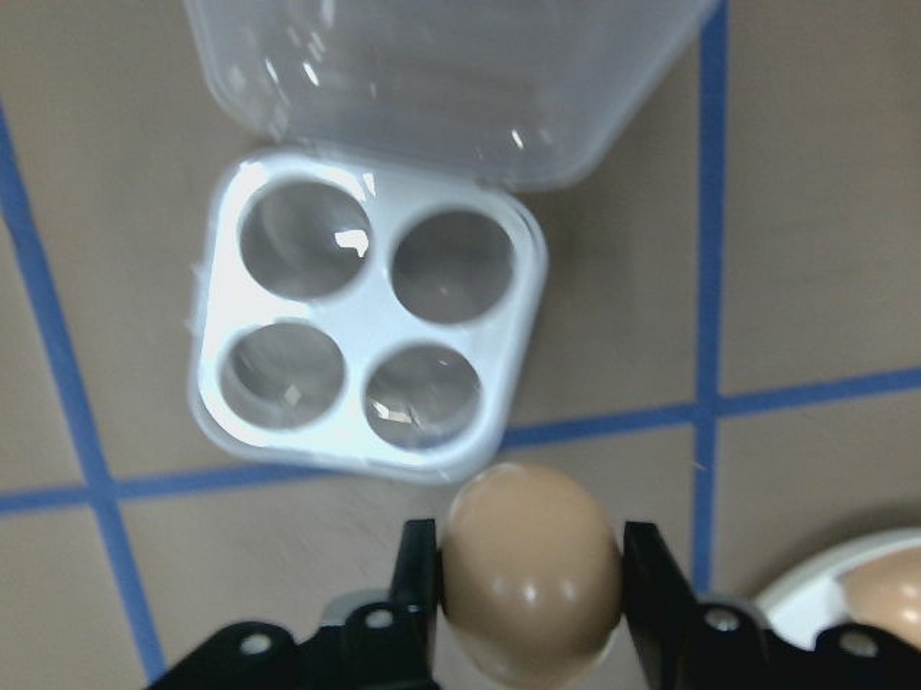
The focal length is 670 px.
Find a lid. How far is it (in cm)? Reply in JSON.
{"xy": [500, 92], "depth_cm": 22.7}
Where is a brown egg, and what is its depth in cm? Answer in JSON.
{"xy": [528, 546], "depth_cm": 13.8}
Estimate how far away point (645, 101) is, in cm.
23.2
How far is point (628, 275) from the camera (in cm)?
25.1
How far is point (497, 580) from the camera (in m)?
0.14
